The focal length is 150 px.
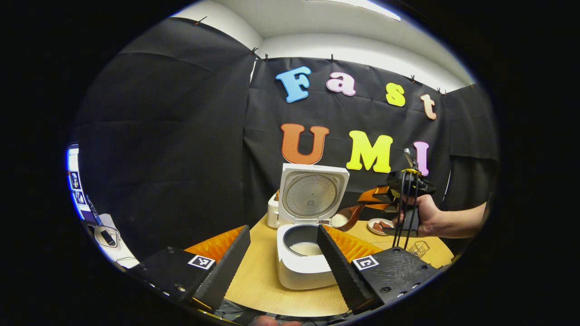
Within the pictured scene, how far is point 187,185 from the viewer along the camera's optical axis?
1.928ft

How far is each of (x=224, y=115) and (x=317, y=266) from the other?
882 millimetres

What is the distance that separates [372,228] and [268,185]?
0.717 meters

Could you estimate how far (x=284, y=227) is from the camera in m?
0.442

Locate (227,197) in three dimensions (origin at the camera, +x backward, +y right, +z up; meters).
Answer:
(-0.819, -0.389, -0.225)

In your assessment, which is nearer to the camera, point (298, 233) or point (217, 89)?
point (298, 233)

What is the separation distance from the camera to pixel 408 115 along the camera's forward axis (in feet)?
2.453

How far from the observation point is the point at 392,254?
59 millimetres

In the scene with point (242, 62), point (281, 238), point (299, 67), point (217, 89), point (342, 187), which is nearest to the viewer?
point (281, 238)

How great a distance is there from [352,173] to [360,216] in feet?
1.118

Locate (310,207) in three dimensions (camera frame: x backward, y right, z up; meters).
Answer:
(-0.479, 0.072, -0.165)

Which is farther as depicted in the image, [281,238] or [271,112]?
[271,112]

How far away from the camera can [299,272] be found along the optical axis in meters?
0.211

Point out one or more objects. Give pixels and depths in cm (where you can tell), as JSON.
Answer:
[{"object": "tabletop", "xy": [263, 280]}, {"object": "rice cooker", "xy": [304, 265], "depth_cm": 23.4}]

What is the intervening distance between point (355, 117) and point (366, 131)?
0.430 ft

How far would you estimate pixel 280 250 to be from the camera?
32.3 centimetres

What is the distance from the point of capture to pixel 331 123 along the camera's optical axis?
881mm

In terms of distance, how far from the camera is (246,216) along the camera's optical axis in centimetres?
97.1
